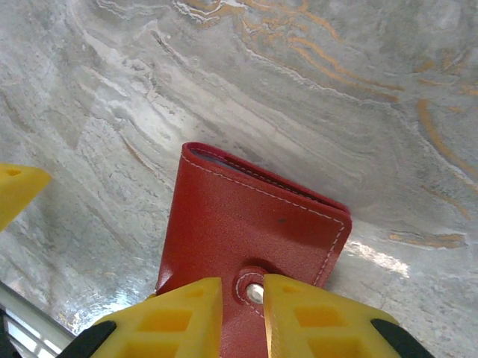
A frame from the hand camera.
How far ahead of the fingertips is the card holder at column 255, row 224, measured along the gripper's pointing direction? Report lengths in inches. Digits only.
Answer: 1.0
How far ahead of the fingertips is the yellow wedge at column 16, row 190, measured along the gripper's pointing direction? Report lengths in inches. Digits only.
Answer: 2.9
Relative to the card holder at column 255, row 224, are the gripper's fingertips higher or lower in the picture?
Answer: lower
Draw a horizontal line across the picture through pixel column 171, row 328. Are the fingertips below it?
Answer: no
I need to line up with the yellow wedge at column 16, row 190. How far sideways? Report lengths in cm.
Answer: 12.6 left
